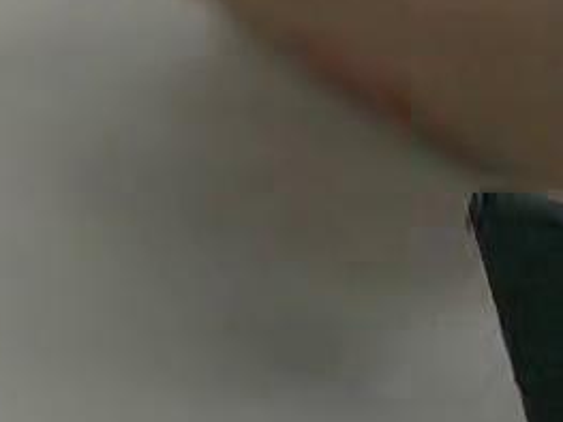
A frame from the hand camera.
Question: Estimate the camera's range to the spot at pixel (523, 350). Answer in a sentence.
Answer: Looking through the camera, the spot at pixel (523, 350) is about 9.8 centimeters away.

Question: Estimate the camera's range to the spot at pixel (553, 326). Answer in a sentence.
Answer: Looking through the camera, the spot at pixel (553, 326) is about 9.1 centimeters away.

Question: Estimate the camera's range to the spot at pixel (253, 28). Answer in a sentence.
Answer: Looking through the camera, the spot at pixel (253, 28) is about 30.5 centimeters away.

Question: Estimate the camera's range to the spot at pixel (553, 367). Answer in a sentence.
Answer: Looking through the camera, the spot at pixel (553, 367) is about 9.1 centimeters away.

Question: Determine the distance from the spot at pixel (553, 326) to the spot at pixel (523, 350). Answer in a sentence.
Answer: Between the spot at pixel (553, 326) and the spot at pixel (523, 350), the distance is 0.8 centimeters.

